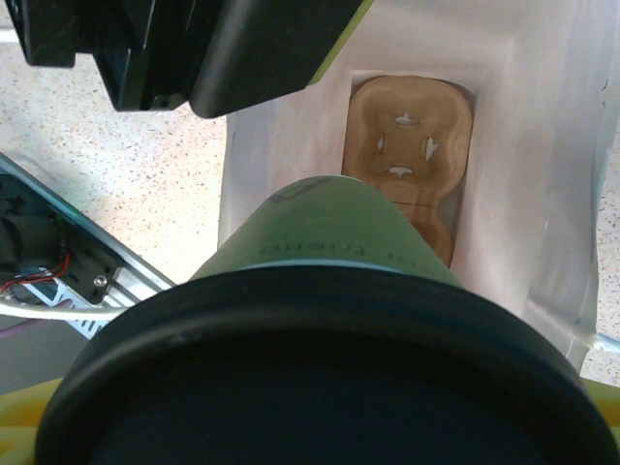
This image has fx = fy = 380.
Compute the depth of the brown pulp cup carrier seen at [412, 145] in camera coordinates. 343 millimetres from the camera.
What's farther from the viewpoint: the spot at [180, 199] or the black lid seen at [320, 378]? The spot at [180, 199] sits farther back.
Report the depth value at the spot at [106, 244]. About 456 millimetres.
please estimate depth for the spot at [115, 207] Roughly 449 millimetres.
